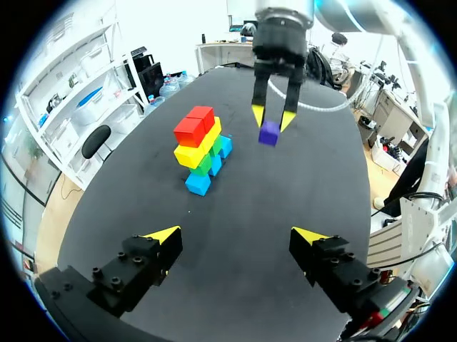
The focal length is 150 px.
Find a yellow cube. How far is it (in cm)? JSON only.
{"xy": [189, 157], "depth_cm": 19.6}
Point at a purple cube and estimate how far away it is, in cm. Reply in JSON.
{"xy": [268, 135], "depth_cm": 23.1}
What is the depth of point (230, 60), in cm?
257.4
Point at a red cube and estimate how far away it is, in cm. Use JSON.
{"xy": [205, 113], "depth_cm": 20.1}
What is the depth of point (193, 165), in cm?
20.7
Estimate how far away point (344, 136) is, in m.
0.339
